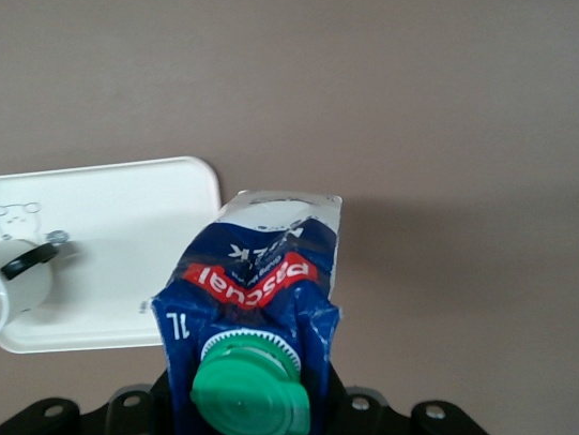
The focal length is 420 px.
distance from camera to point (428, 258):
473 mm
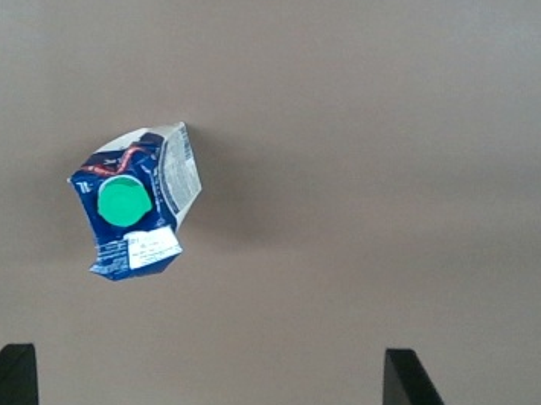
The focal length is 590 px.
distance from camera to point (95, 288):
604 mm
